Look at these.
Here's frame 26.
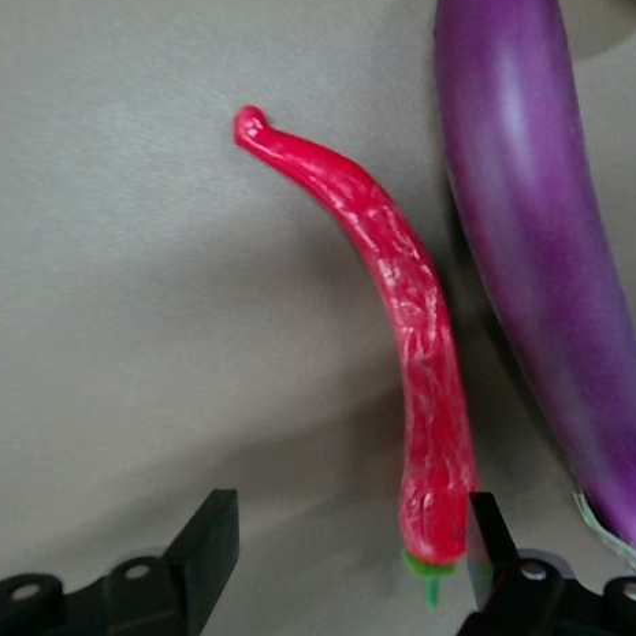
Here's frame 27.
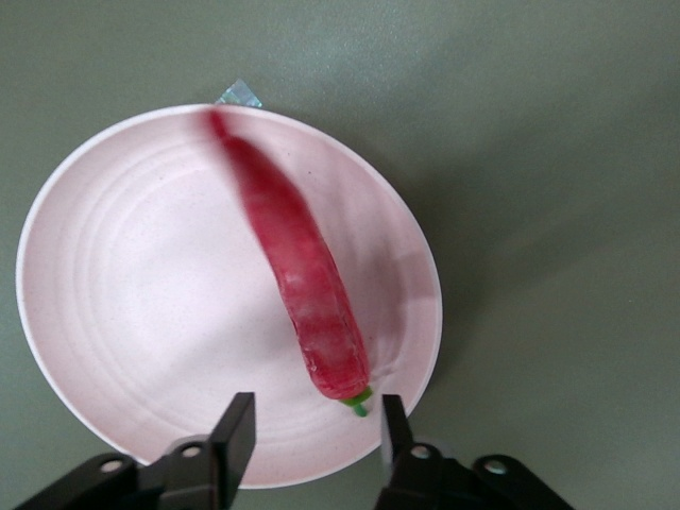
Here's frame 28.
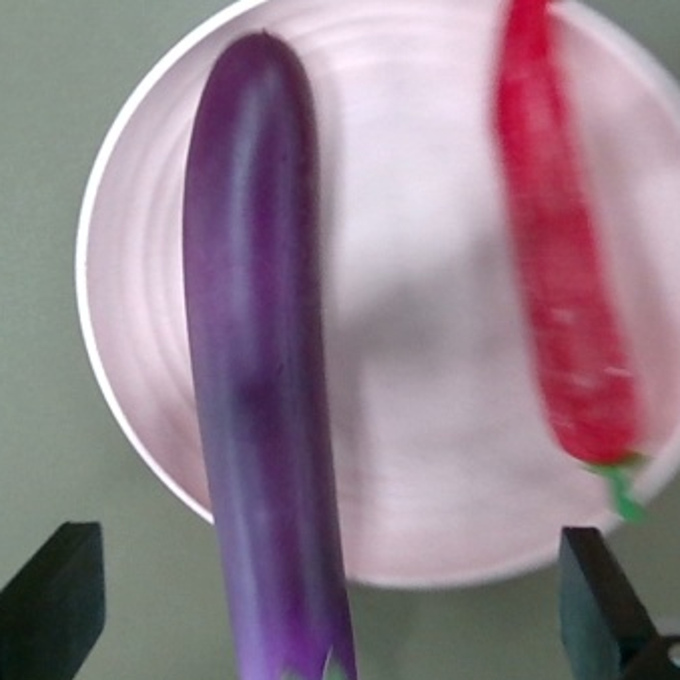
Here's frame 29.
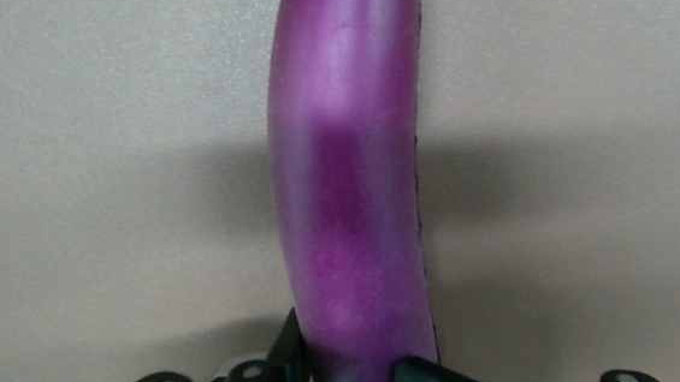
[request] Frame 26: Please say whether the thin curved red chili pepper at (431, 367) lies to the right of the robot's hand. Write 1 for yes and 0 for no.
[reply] 1
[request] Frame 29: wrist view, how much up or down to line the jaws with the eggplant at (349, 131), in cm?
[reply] 7.4 centimeters up
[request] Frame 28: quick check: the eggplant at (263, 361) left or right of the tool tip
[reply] Left
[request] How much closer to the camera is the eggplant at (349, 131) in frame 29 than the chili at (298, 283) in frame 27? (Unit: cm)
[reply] 7.9 centimeters
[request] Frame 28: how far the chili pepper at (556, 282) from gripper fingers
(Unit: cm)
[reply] 10.4 centimeters
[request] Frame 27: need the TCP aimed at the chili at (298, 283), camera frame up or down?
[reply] Up
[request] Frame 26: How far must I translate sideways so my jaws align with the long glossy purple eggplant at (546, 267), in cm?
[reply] 5.7 centimeters to the right
